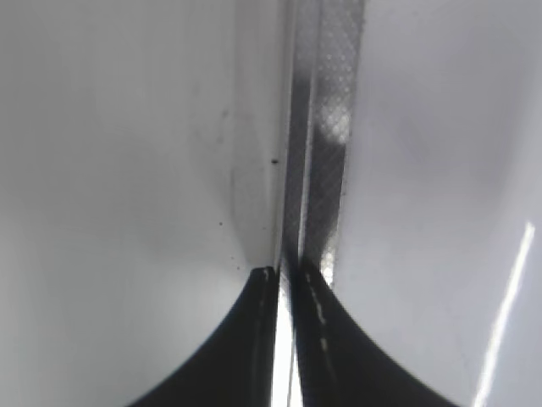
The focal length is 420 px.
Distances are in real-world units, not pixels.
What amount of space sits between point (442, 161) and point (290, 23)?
5.2 centimetres

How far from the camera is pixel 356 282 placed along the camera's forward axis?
12.1cm

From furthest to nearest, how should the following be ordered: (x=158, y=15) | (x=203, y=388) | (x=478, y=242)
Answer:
(x=478, y=242) → (x=158, y=15) → (x=203, y=388)

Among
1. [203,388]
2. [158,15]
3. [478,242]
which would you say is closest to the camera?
[203,388]

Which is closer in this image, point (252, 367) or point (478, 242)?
point (252, 367)

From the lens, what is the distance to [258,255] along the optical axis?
11.8 cm

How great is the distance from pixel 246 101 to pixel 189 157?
20mm

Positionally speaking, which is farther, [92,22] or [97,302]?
[97,302]

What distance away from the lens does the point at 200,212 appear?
0.112 meters

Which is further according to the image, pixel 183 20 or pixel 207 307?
pixel 207 307

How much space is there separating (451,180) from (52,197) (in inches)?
4.11

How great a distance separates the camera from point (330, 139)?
0.105 meters

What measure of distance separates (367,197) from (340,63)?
3.6 centimetres

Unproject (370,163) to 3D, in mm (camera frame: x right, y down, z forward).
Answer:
(26, -7, 108)

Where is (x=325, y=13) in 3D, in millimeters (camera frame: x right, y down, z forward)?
(12, -40, 95)

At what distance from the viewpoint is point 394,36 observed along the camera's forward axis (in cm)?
9.7

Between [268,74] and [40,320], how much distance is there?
0.098 m

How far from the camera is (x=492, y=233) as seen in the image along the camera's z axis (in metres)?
0.117

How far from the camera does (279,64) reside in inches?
3.89

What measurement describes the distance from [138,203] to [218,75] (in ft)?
0.131

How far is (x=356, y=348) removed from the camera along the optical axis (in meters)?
0.078

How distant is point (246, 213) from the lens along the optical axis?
11.2cm

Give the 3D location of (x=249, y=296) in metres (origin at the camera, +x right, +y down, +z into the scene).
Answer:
(-0.005, 0.025, 0.098)
